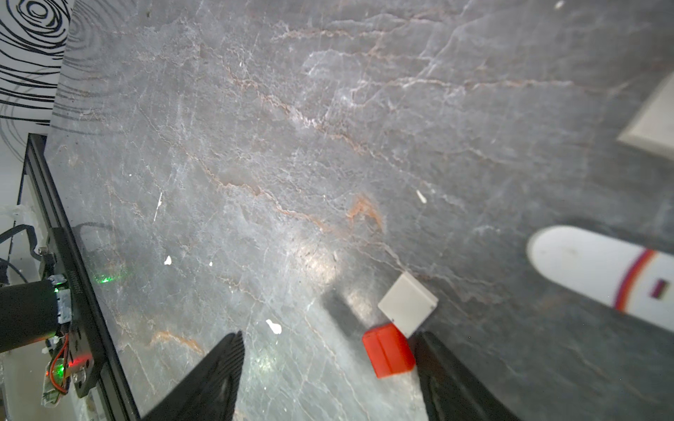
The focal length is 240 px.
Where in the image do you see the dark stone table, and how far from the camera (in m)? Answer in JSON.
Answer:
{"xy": [255, 145], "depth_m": 0.145}

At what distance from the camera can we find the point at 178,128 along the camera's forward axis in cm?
18.6

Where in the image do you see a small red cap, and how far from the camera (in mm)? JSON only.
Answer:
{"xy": [388, 350], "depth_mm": 97}

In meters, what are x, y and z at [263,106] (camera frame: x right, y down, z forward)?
(-0.040, -0.058, 0.142)

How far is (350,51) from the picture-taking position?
0.11m

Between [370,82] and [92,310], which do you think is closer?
[370,82]

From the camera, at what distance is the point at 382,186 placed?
0.347 feet

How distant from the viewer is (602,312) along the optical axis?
7.1 centimetres

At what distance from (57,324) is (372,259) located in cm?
37.2

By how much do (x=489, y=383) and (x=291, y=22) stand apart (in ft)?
0.60

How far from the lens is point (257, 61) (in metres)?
0.14

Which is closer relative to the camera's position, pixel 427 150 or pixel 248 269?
pixel 427 150

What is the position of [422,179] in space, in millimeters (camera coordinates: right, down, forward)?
(38, -11, 98)

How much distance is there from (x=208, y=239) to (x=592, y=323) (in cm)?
19.2

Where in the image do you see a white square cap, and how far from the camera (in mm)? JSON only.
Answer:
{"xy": [407, 304], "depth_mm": 98}

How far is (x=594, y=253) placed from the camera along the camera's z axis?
0.07 m

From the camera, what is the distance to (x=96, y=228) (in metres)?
0.27

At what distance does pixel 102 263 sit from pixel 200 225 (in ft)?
0.60

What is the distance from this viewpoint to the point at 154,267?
0.666 feet

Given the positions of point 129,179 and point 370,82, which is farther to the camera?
point 129,179
